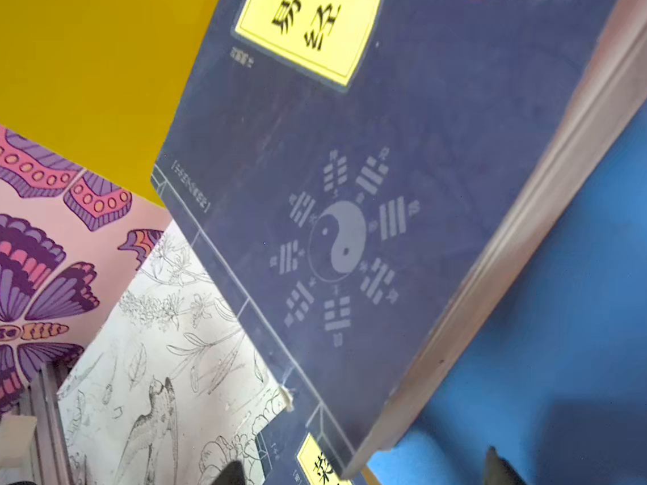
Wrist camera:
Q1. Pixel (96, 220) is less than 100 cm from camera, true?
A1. yes

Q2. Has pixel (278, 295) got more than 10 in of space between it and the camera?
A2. no

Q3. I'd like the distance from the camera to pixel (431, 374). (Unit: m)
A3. 0.106 m.

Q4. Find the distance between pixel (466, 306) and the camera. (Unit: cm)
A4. Its depth is about 9.4 cm.

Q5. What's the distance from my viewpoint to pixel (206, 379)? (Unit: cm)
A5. Pixel (206, 379) sits about 39.7 cm away.

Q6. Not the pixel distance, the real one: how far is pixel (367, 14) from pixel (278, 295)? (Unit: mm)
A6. It comes to 90 mm.

